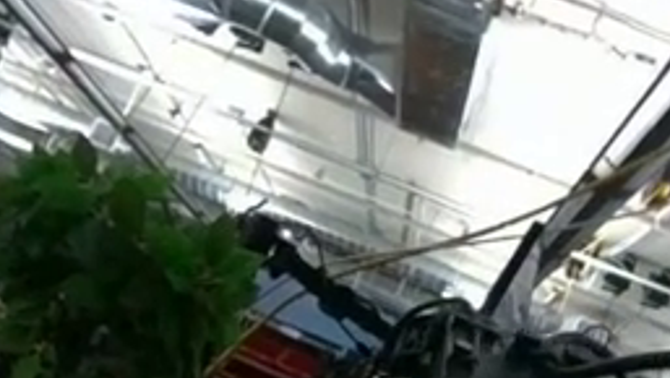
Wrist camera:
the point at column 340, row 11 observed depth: 12.6 feet
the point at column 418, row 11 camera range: 10.5 feet
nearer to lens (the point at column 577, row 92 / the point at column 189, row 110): the point at column 577, row 92
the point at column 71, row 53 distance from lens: 16.2 feet
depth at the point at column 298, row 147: 16.3 feet
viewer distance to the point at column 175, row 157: 17.1 feet
